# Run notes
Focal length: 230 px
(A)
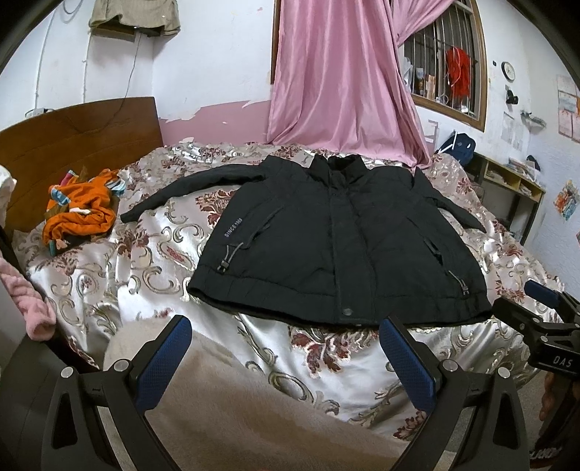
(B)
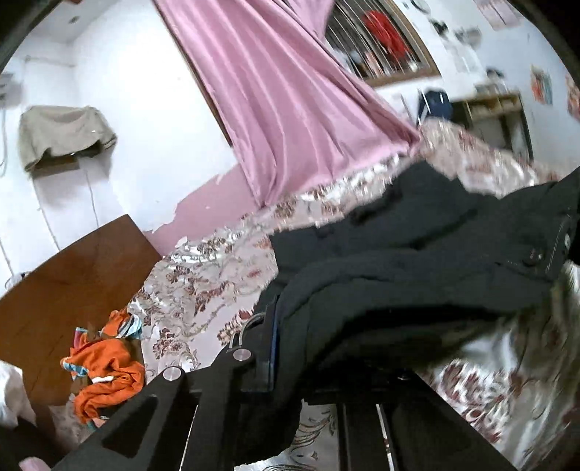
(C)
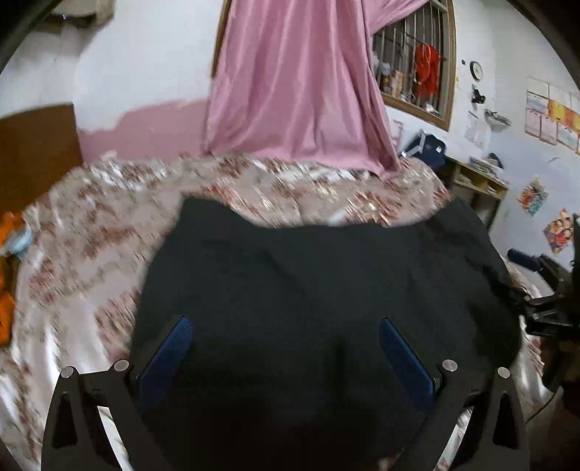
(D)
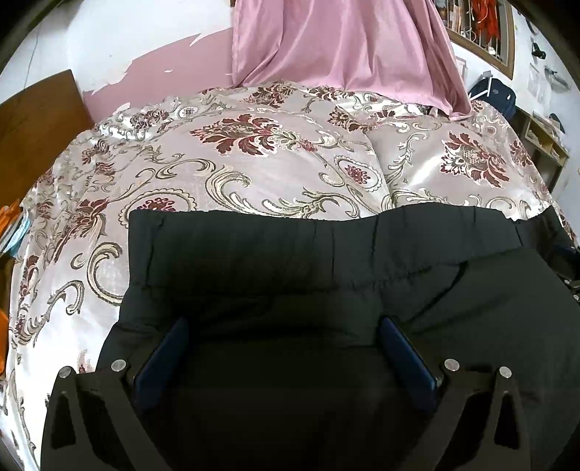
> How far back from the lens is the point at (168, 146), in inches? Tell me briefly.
About 11.1 inches.
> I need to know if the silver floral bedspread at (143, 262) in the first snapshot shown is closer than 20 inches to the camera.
Yes.
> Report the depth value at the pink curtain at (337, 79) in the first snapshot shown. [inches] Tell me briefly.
Maybe 46.7 inches.
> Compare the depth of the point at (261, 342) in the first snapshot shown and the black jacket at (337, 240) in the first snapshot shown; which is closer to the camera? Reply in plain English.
Looks like the point at (261, 342) in the first snapshot shown.
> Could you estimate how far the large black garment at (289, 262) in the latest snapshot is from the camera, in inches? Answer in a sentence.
I'd estimate 4.9 inches.
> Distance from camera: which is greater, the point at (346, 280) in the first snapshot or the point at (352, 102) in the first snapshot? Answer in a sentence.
The point at (352, 102) in the first snapshot is the farther one.
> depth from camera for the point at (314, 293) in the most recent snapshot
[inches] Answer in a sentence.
Its depth is about 4.8 inches.
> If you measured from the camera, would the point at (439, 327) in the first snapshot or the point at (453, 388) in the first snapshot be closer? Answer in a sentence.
The point at (453, 388) in the first snapshot is closer to the camera.
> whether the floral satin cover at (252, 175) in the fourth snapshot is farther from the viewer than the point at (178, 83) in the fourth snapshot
No.
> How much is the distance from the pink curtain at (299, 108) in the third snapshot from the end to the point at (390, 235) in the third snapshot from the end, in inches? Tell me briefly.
~44.8 inches
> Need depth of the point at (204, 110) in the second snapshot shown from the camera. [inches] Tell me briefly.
47.8 inches from the camera.
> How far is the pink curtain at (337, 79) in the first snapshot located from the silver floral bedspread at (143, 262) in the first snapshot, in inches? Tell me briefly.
58.2 inches or so.
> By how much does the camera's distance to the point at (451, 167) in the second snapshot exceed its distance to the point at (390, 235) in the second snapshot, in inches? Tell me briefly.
14.5 inches more distance.
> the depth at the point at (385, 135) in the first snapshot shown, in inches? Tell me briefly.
Close to 51.2 inches.
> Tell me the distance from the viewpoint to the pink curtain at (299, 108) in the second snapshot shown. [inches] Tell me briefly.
Looks like 48.2 inches.
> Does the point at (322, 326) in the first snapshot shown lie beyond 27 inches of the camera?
No.
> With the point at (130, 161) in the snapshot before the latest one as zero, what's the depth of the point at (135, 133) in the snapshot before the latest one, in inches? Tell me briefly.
Close to 5.1 inches.
